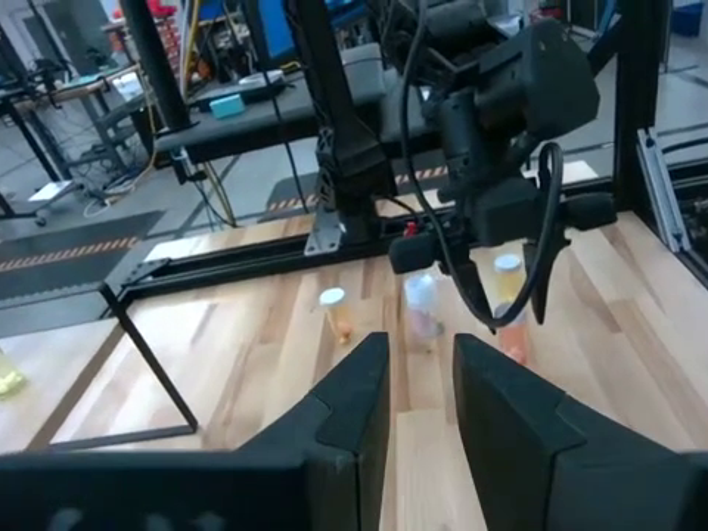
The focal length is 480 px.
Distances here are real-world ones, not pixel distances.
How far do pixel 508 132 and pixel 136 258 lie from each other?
2923 millimetres

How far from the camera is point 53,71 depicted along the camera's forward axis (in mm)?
4112

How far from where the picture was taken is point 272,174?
345.2 centimetres

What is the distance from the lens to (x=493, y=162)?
35.6 centimetres

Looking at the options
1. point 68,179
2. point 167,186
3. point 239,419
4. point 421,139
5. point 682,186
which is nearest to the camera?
point 239,419

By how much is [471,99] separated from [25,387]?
1.270 ft

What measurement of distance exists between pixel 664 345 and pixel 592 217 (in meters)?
0.14

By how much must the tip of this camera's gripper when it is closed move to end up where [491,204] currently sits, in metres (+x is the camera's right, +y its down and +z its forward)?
(0.084, -0.064, 0.233)

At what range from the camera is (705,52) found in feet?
11.51

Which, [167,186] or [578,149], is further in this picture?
[167,186]

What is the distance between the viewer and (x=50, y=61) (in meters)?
4.15

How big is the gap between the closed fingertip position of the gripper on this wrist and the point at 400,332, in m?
0.42

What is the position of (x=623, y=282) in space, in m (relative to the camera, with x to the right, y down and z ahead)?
(0.288, 0.018, 0.492)

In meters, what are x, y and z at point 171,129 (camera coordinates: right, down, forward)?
(-0.357, -0.269, 0.959)

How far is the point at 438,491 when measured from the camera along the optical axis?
35.6 centimetres

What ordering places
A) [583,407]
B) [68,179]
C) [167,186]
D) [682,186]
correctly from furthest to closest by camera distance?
[68,179] > [167,186] > [682,186] > [583,407]

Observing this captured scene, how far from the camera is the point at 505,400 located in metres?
0.07

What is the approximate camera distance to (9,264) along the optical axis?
3291 mm

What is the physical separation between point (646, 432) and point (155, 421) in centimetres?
45.7

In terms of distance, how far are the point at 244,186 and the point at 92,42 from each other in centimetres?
239.3

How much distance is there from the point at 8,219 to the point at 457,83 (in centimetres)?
476.2

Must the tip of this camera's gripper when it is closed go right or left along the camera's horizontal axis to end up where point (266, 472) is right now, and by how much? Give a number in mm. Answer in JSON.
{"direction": "left", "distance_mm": 22}

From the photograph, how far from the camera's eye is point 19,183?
13.804 feet

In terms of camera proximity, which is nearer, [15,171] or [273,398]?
[273,398]

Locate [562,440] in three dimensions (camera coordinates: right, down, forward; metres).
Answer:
(0.027, 0.022, 0.059)

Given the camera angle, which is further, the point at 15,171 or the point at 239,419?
the point at 15,171

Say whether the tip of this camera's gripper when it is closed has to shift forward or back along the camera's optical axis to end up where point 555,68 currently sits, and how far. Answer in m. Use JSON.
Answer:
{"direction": "forward", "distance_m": 0.199}
